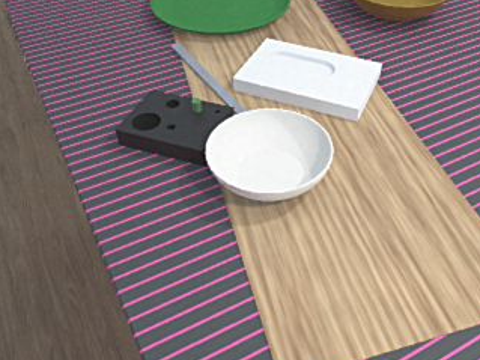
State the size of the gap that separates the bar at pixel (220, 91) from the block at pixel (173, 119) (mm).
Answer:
8 mm.
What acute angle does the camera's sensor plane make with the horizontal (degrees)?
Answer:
45°.
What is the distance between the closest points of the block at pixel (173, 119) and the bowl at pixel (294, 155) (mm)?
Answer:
7 mm.
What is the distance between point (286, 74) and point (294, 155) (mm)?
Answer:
126 mm.
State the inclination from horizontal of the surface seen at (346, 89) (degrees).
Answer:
0°.
